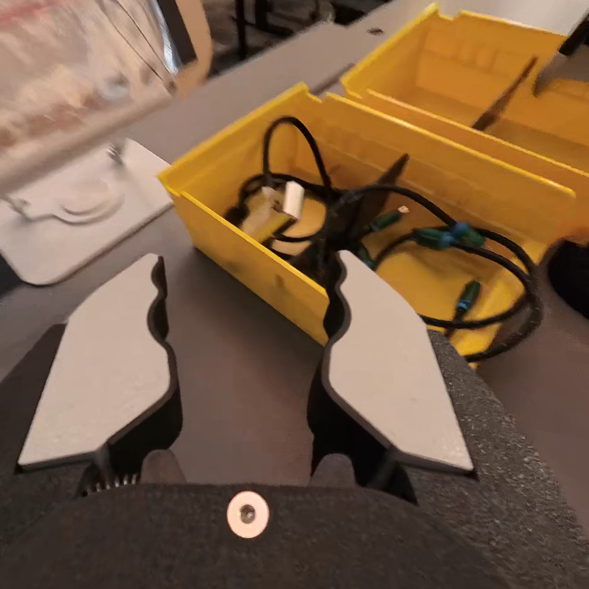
How much distance separates the camera from the spot at (584, 322)? Roughly is fine. Don't use digits. Thirty-six centimetres.
I'd like to know the distance between the spot at (397, 72) and the spot at (548, 20). Roughly is fine. Don't use digits. Fifty-eight centimetres.
Do you think the spot at (493, 459) or the spot at (548, 20) is closer to the camera? The spot at (493, 459).
